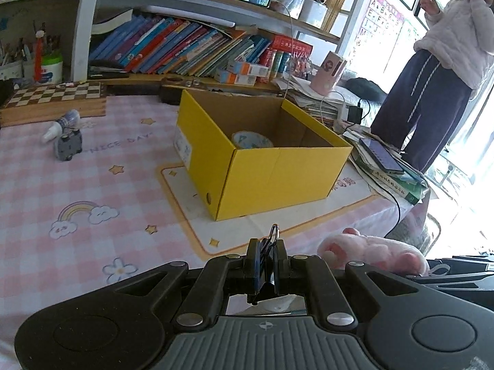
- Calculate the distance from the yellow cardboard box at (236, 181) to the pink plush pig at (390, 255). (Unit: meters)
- 0.204 m
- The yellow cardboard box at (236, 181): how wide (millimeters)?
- 291 mm
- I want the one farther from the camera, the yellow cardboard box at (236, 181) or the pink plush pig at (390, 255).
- The yellow cardboard box
